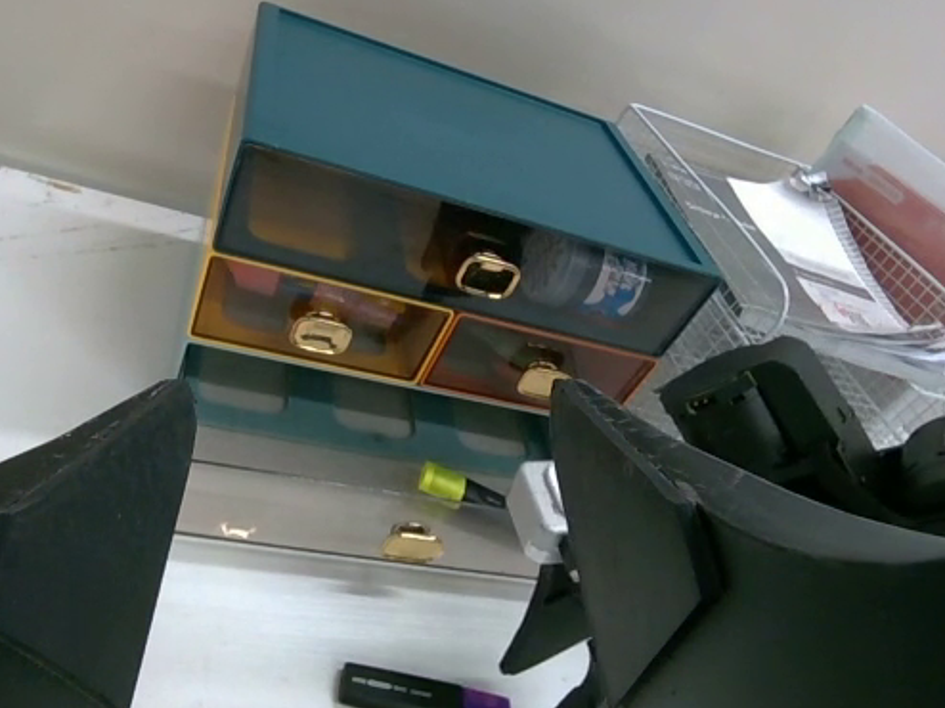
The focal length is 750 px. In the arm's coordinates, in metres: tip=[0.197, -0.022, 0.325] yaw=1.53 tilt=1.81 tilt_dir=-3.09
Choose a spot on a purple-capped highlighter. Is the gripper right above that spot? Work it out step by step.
Purple-capped highlighter: pixel (442, 705)
Where the gripper would land: below the picture
Offset right in the picture ≈ 0.151 m
Offset up in the picture ≈ 0.102 m
Picture right, in the arm's axes = (cos(yaw), sin(yaw)) = (cos(1.53), sin(1.53)) = (0.041, 0.999)
Picture up, in the arm's axes = (-sin(yaw), cos(yaw)) = (-0.999, 0.041)
Move = offset right * picture right + offset up * picture up = 0.151 * (0.041, 0.999) + 0.102 * (-0.999, 0.041) = (-0.096, 0.155) m
Goal = tip + move = (0.197, -0.022) + (-0.096, 0.155) = (0.101, 0.133) m
Length of the move = sqrt((-0.096)^2 + 0.155^2) = 0.182 m
Lined up (within 0.02 m)? 0.182 >= 0.02, so no
